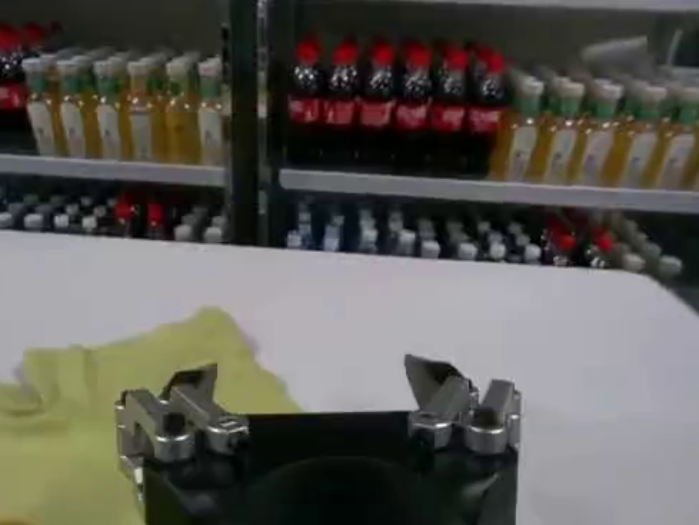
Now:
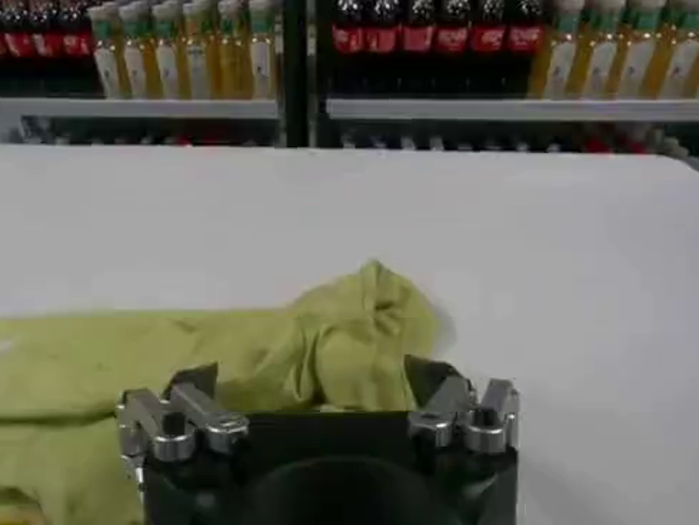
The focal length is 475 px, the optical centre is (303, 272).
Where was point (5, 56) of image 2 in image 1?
out of view
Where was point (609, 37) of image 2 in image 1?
[568, 124]
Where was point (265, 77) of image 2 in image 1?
[213, 144]
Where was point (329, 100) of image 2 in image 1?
[282, 170]
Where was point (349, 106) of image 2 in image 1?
[304, 177]
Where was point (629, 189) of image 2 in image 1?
[608, 319]
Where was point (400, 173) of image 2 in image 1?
[344, 286]
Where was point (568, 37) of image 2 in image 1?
[528, 122]
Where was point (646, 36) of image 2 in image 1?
[605, 126]
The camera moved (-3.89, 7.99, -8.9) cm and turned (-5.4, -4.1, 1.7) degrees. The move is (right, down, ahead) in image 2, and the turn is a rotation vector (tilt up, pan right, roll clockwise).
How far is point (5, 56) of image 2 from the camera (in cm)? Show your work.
Same point in image 1: out of view, so can't triangulate
Estimated depth ≈ 109.9 cm
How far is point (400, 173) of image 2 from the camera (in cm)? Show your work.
Same point in image 1: (344, 286)
Lens distortion: small
Without the rotation = (344, 286) rotated by (5.4, 4.1, -1.7) degrees = (378, 239)
Shift in y = 239 - 173 = 66 px
Pixels from centre = 239 - 272 = -33 px
Depth = (focal length × move down - pixels from centre × move ahead) / shift = (475 × 7.99 - (-33) × (-8.9)) / 66 = (3795.25 - 293.7) / 66 = 3501.55 / 66 = 53.1 cm
